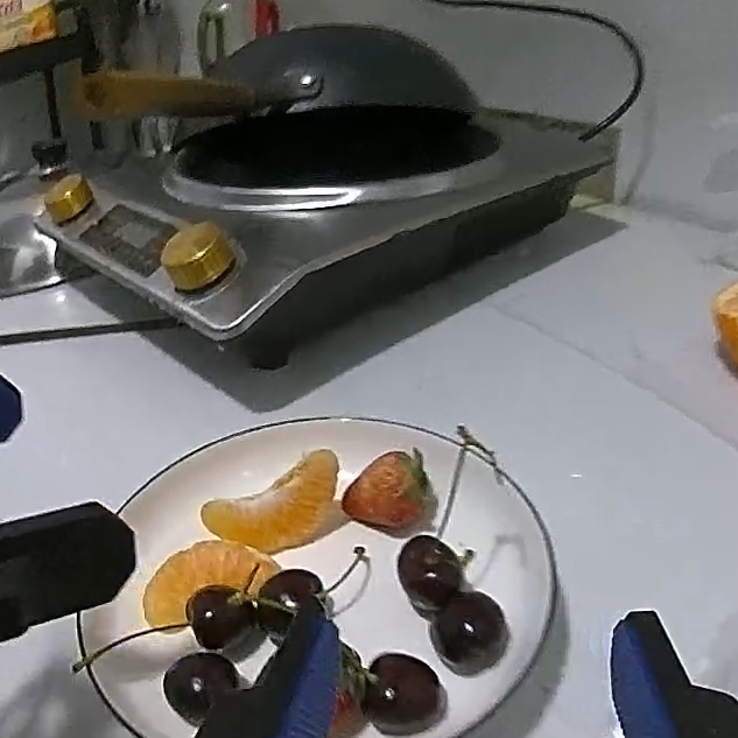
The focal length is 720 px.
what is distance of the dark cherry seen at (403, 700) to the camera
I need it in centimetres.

Approximately 22.4 centimetres

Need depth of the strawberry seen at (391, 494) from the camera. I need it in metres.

Approximately 0.297 metres

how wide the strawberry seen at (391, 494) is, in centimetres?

Approximately 3.6 centimetres

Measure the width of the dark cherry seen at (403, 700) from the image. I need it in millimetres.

Approximately 26 millimetres

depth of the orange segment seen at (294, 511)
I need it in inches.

Approximately 11.6 inches

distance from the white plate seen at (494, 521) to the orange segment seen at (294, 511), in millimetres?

Approximately 84 millimetres

